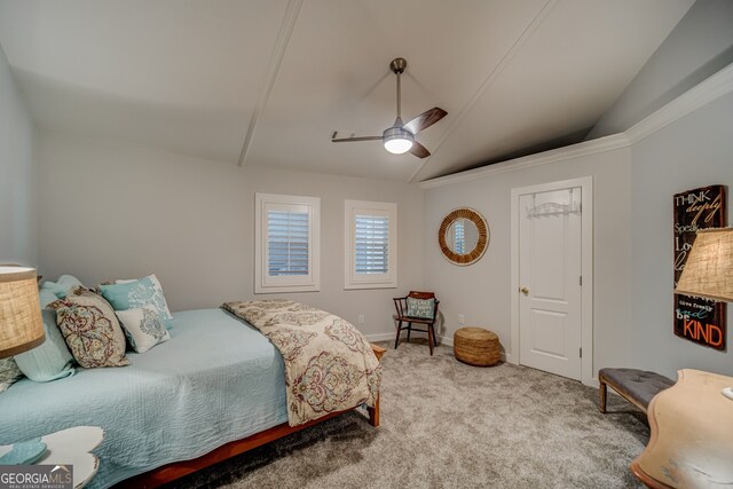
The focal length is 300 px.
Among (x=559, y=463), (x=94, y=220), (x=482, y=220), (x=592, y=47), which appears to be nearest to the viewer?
(x=559, y=463)

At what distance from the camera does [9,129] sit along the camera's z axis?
2.06m

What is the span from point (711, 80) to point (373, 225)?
11.5 feet

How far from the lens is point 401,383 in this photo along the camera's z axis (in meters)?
3.14

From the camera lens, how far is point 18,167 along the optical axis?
2.26 meters

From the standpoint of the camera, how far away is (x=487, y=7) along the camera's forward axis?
2.15 m

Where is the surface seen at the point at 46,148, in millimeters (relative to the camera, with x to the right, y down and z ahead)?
(-3065, -921, 2896)

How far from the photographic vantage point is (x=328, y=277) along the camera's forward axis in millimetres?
4305

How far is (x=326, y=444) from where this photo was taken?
7.04ft

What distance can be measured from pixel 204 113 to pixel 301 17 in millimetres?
1391

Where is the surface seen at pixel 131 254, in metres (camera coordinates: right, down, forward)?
(-2.52, 0.11, 3.24)

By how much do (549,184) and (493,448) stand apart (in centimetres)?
275

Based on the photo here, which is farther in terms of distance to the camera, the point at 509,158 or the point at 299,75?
the point at 509,158

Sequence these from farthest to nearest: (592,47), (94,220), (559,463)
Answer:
(94,220), (592,47), (559,463)

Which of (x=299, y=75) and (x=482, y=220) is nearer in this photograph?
(x=299, y=75)

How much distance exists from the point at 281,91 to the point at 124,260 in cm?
243

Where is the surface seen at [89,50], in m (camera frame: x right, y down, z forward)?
(-1.95, -1.36, 2.13)

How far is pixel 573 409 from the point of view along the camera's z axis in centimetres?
264

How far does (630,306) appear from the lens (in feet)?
9.50

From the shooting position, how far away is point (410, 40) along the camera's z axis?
239 centimetres

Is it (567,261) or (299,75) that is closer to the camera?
(299,75)

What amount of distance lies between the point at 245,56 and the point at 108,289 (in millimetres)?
1989

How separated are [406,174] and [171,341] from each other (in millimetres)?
3600
